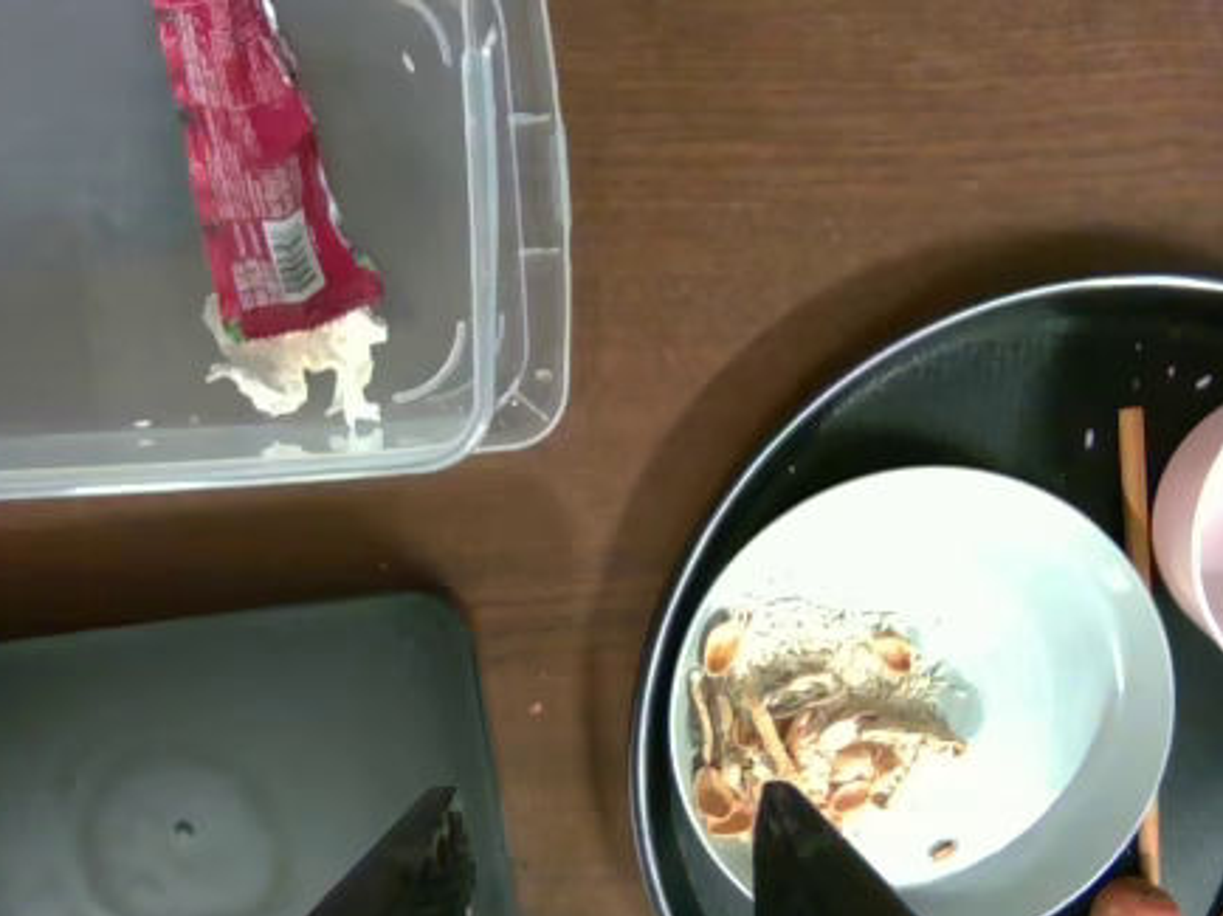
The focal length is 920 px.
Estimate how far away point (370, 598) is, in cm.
34.9
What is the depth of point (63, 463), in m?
0.341
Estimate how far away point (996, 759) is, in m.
0.356
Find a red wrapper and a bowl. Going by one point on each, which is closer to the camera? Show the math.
Red wrapper: pixel (294, 280), depth: about 30.3 cm
Bowl: pixel (945, 548), depth: about 34.2 cm
Depths: 30.3 < 34.2
Closer to the camera: red wrapper
